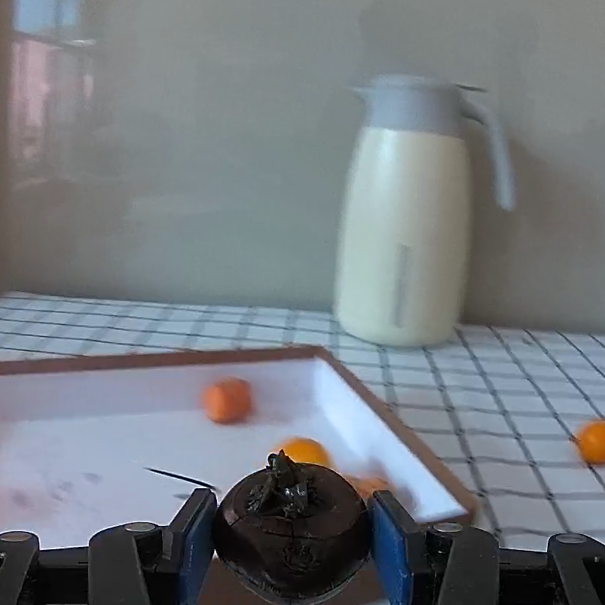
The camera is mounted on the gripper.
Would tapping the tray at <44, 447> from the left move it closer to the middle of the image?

yes

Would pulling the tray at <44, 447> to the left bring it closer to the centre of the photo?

no

